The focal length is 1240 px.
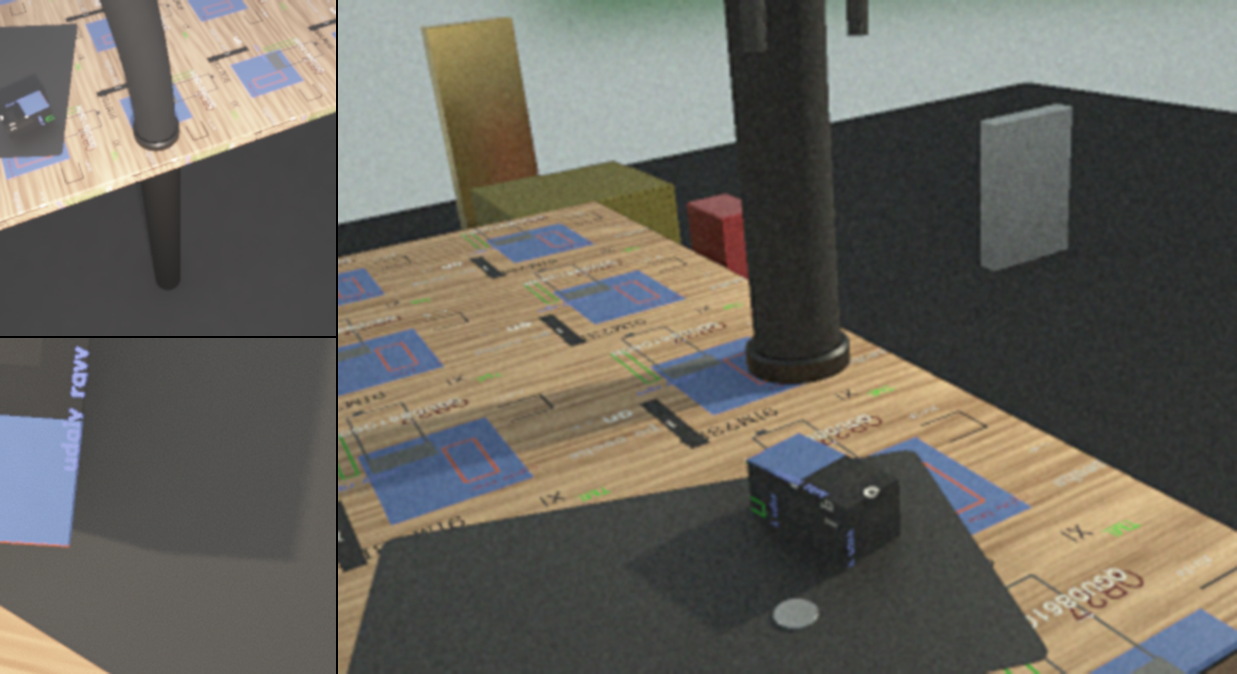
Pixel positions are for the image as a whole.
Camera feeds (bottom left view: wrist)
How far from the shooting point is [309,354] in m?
0.451

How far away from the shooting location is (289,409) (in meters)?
0.457

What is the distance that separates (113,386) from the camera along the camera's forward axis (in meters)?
0.445

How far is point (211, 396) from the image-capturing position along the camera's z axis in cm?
45.2

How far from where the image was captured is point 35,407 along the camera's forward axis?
401mm

